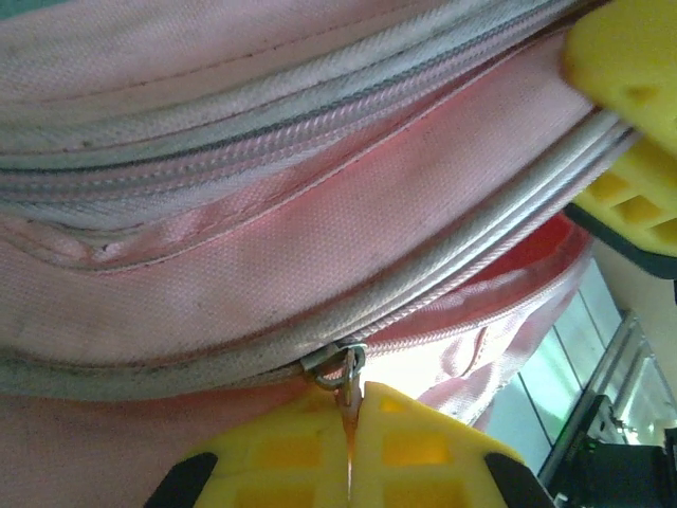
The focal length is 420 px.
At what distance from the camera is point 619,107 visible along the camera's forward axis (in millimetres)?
86

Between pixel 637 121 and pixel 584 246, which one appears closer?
pixel 637 121

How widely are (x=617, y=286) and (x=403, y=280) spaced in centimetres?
66.8

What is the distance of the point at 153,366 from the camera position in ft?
0.265

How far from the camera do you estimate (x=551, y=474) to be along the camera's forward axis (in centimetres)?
36.4

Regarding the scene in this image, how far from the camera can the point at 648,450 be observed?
0.362 metres

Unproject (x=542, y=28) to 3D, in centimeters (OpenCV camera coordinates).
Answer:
(4.4, -4.8, 8.8)

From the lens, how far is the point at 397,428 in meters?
0.073

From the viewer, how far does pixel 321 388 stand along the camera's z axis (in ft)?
0.282

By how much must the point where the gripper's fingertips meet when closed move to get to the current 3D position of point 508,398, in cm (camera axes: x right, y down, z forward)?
(14.6, 8.8, 26.4)

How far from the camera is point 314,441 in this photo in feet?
0.228

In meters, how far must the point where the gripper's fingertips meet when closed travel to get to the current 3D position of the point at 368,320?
0.025

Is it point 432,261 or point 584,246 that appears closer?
point 432,261

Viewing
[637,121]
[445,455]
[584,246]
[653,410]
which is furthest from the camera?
[653,410]

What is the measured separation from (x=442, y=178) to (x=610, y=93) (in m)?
0.040

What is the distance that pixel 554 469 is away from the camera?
1.209 ft

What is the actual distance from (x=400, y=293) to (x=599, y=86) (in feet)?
0.193

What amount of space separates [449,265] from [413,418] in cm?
3.0

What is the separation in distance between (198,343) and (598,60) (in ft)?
0.320

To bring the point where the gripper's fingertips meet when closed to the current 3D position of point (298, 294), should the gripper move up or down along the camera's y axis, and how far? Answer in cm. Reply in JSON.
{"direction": "up", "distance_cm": 2.7}

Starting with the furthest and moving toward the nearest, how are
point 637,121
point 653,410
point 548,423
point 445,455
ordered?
point 653,410
point 548,423
point 637,121
point 445,455

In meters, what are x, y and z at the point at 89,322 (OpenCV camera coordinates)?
(-0.047, 0.013, 0.079)

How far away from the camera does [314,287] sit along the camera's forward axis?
0.080 metres

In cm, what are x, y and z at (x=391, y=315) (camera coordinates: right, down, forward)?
(1.1, 1.2, 8.4)

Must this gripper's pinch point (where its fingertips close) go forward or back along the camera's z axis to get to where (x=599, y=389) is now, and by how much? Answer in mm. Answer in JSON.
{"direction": "forward", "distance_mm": 376}

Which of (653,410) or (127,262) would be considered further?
(653,410)
